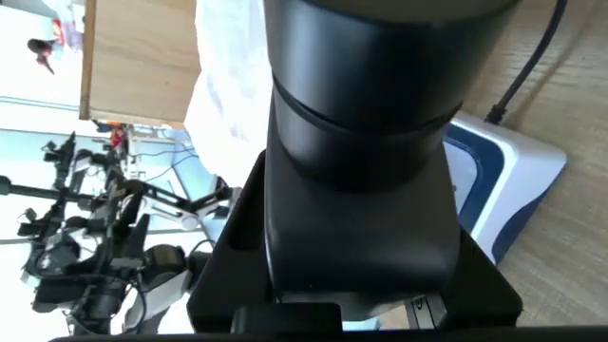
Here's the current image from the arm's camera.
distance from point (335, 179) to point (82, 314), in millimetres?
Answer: 563 mm or so.
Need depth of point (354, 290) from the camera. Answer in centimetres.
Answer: About 6.9 cm from the camera.
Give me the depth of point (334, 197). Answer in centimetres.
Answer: Point (334, 197) sits about 6.8 cm away.
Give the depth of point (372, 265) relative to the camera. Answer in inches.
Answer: The camera is 2.6 in from point (372, 265).
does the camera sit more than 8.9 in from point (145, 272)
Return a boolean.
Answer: true
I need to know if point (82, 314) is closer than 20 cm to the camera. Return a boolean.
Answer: false
